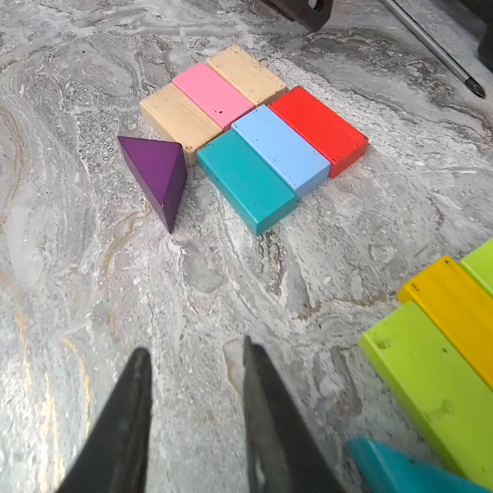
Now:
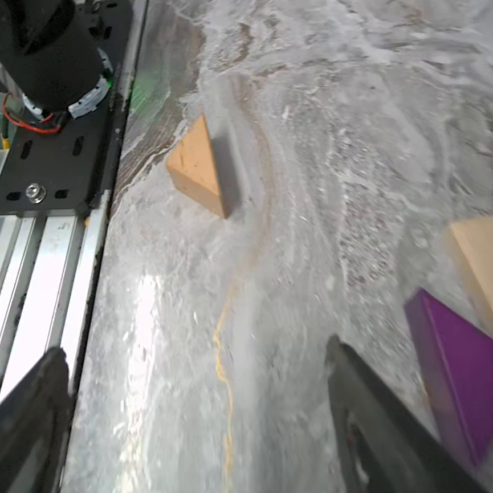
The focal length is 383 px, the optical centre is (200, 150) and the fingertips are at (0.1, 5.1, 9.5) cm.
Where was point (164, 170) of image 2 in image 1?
out of view
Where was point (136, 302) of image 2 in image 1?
out of view
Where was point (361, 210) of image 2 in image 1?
[90, 125]
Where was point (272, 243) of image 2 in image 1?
[28, 175]
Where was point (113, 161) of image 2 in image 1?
out of view
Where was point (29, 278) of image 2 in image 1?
out of view
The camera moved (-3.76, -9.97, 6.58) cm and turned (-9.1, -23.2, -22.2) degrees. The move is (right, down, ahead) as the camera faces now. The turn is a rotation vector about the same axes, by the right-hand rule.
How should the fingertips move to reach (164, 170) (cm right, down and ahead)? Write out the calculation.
Same point in image 1: out of view, so can't triangulate
Estimated depth ≈ 25.6 cm
Right of the camera = (x − centre x) × depth / focal length = (164 − 200) × 25.6 / 383 = -2.4 cm
Down from the camera = (y − centre y) × depth / focal length = (170 − 150) × 25.6 / 383 = 1.3 cm
Offset = (right, down, depth) − fingertips = (-2.4, 1.3, 25.6) − (0.1, 5.1, 9.5) = (-2.5, -3.8, 16.1) cm
Would closing now pinch that exact spot? no
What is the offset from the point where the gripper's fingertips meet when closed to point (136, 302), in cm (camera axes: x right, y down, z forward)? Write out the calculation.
Same point in image 1: out of view, so can't triangulate
Estimated depth ≈ 21.2 cm
Right of the camera ≈ -3.5 cm
Down from the camera ≈ 7.9 cm
Offset = (right, down, depth) − fingertips = (-3.5, 7.9, 21.2) − (0.1, 5.1, 9.5) = (-3.6, 2.8, 11.7) cm
Would closing now pinch that exact spot? no
